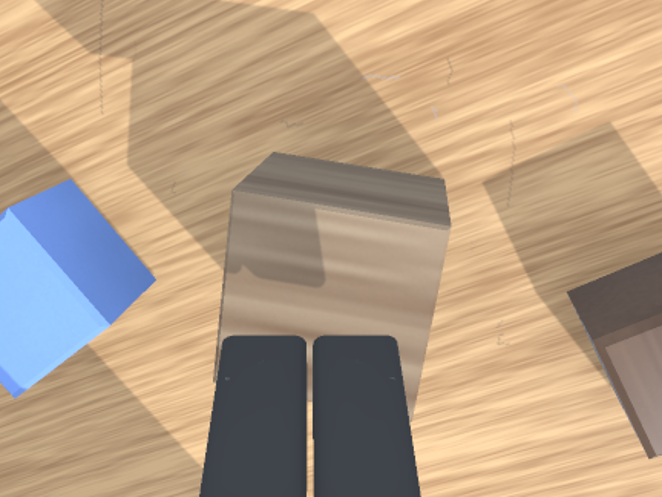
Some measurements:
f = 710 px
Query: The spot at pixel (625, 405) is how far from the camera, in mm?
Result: 133 millimeters
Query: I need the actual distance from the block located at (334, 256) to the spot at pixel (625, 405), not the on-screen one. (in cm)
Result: 6.2 centimeters
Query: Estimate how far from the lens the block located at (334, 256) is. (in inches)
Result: 4.7 inches
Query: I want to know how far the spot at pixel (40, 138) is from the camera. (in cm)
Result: 15.8 centimeters
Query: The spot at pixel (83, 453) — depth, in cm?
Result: 18.3 centimeters
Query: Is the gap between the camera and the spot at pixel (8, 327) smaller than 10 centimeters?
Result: Nope
